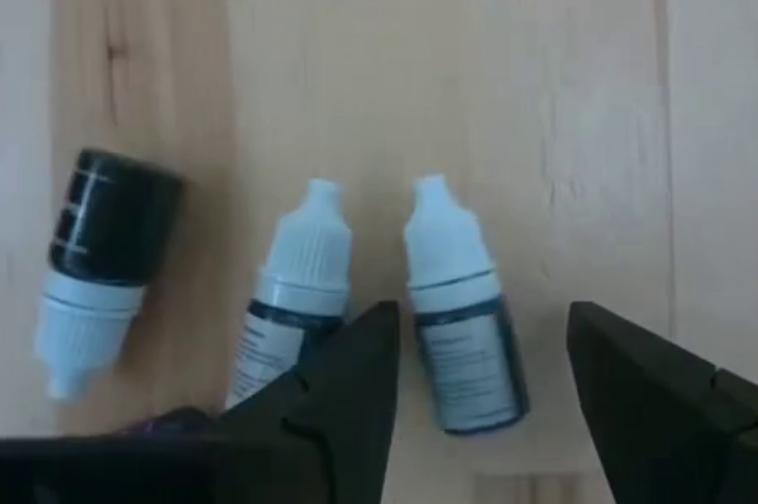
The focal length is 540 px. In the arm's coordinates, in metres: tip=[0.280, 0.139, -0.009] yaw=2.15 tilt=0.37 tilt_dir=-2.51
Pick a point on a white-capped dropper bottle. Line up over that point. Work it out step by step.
White-capped dropper bottle: pixel (296, 309)
Spot straight below the gripper: (485, 321)
Offset right in the picture ~ -0.035 m
Offset up in the picture ~ 0.003 m
Picture right, in the arm's axes = (cos(yaw), sin(yaw)) = (cos(2.15), sin(2.15)) = (-0.547, 0.837)
Picture up, in the arm's axes = (-sin(yaw), cos(yaw)) = (-0.837, -0.547)
Move = offset right * picture right + offset up * picture up = -0.035 * (-0.547, 0.837) + 0.003 * (-0.837, -0.547) = (0.017, -0.031) m
Target = tip + move = (0.280, 0.139) + (0.017, -0.031) = (0.297, 0.108) m
Length of the move = sqrt(0.017**2 + (-0.031)**2) = 0.035 m
Lined up before moving (within 0.02 m)? 0.035 >= 0.02, so no
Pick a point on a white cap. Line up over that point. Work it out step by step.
White cap: pixel (448, 252)
Spot straight below the gripper: (485, 321)
Offset right in the picture ~ -0.008 m
Offset up in the picture ~ 0.014 m
Picture right, in the arm's axes = (cos(yaw), sin(yaw)) = (cos(2.15), sin(2.15)) = (-0.547, 0.837)
Picture up, in the arm's axes = (-sin(yaw), cos(yaw)) = (-0.837, -0.547)
Move = offset right * picture right + offset up * picture up = -0.008 * (-0.547, 0.837) + 0.014 * (-0.837, -0.547) = (-0.007, -0.014) m
Target = tip + move = (0.280, 0.139) + (-0.007, -0.014) = (0.273, 0.125) m
Length of the move = sqrt((-0.007)**2 + (-0.014)**2) = 0.016 m
Lined up before moving (within 0.02 m)? 0.016 < 0.02, so yes
